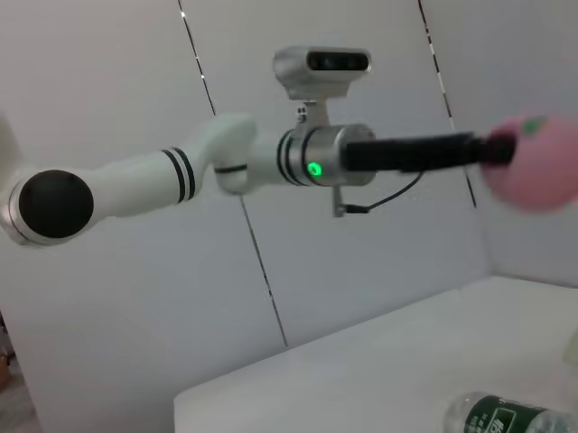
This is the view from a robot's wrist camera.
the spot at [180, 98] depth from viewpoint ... 35.2 in.
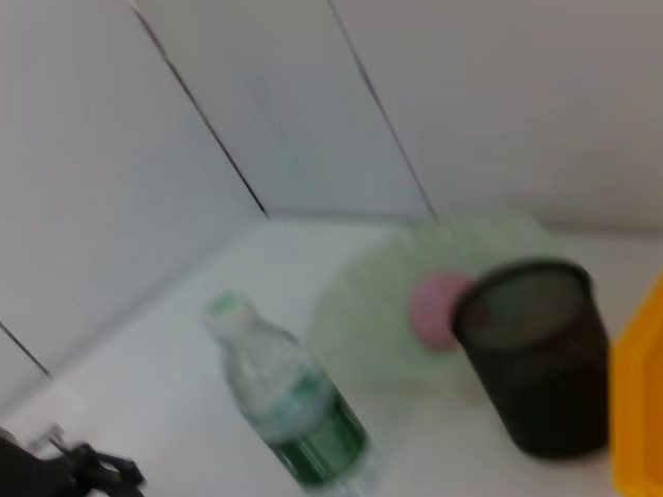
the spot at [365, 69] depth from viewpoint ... 25.6 in.
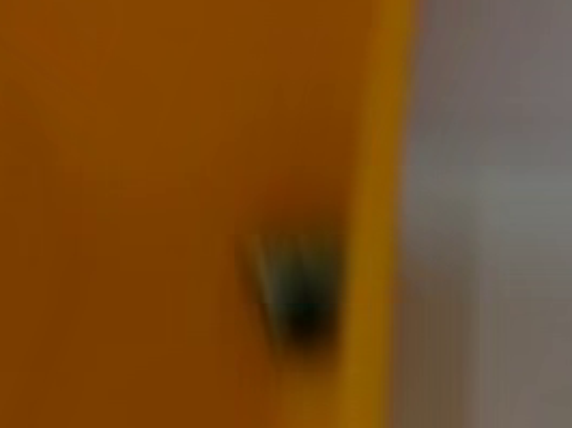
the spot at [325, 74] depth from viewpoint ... 15.8 in.
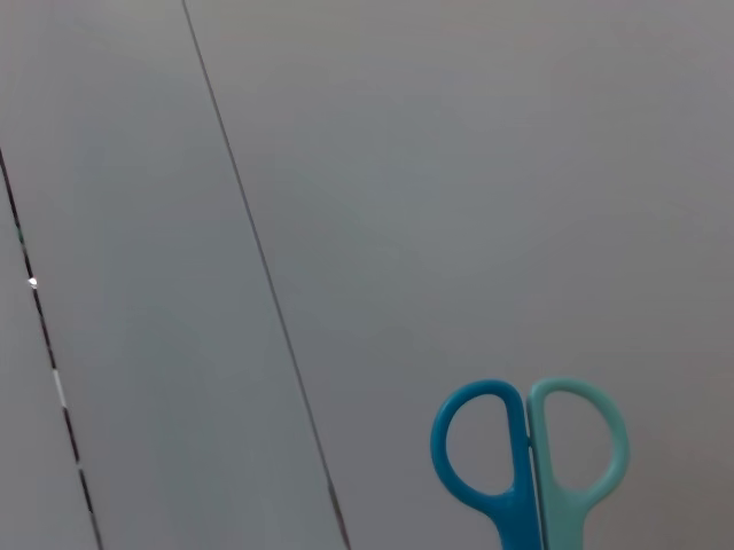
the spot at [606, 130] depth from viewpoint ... 14.3 in.
